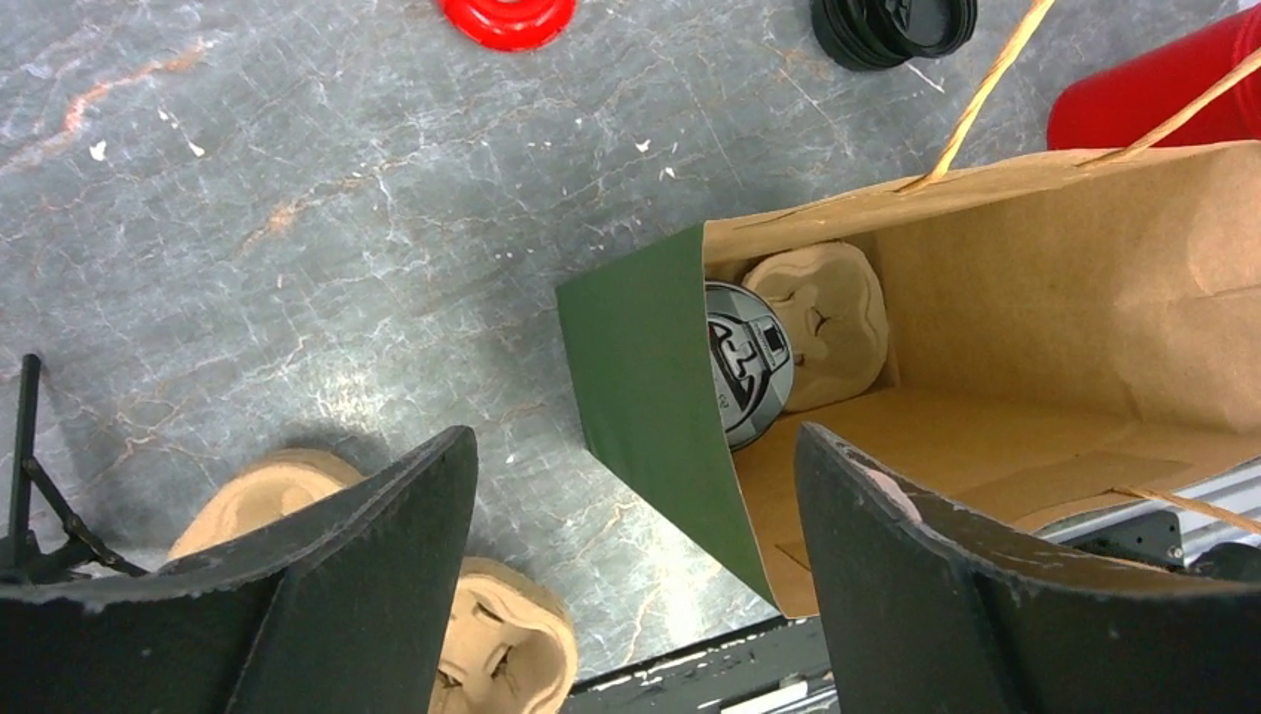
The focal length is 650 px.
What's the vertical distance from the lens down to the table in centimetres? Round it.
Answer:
43 cm.
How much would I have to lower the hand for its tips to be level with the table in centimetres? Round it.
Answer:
28 cm.
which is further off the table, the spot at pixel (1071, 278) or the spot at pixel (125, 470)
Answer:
The spot at pixel (1071, 278).
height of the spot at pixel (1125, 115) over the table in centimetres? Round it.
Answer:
6 cm.
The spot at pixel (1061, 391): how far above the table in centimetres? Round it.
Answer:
18 cm.
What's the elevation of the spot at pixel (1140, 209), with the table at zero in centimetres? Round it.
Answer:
23 cm.
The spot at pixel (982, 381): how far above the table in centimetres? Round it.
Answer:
13 cm.
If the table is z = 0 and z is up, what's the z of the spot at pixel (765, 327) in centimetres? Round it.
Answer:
14 cm.
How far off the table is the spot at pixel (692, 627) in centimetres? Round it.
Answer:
0 cm.
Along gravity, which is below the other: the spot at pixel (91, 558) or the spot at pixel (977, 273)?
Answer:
The spot at pixel (91, 558).
